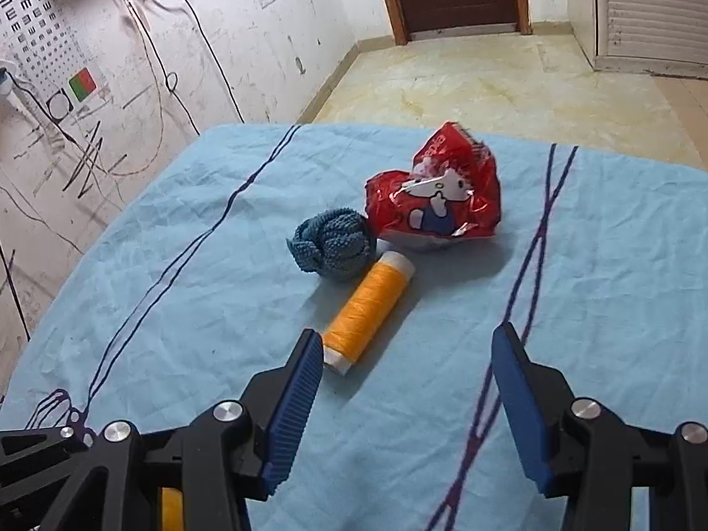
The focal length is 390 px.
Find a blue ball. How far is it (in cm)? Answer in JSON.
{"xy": [333, 244], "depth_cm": 17.1}
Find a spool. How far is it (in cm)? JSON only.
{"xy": [367, 308], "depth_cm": 15.7}
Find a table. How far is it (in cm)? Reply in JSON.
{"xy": [686, 315], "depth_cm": 13.2}
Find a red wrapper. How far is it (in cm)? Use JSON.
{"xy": [434, 198], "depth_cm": 17.0}
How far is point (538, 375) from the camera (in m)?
0.09
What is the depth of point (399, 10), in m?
2.22
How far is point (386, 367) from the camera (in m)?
0.15
